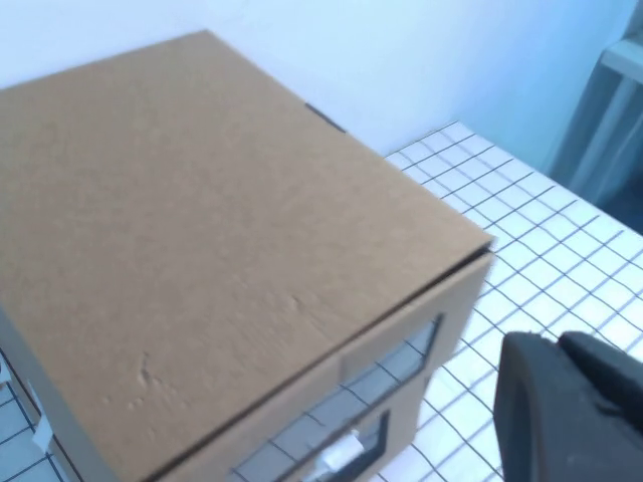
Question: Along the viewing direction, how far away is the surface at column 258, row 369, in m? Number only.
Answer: 0.328

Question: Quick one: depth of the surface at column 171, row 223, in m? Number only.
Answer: 0.391

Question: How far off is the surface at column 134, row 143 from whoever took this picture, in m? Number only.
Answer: 0.445

